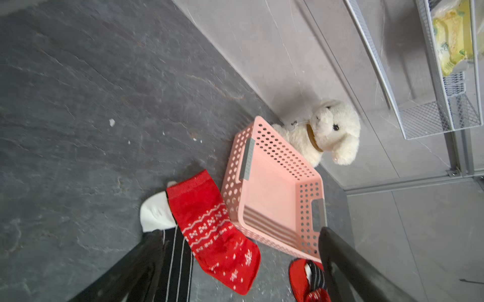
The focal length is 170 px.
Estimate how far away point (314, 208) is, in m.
0.463
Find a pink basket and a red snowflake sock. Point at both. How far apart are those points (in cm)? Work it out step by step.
Pink basket: at (273, 194), depth ≈ 44.1 cm
Red snowflake sock: at (227, 255), depth ≈ 27.8 cm
Difference across the image ≈ 11.6 cm
Depth difference = 44.1 − 27.8 = 16.3 cm
Distance = √(difference across the image² + depth difference²) = √(11.6² + 16.3²) = 20.0 cm
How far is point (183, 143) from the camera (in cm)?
31.1
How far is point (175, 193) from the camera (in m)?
0.257
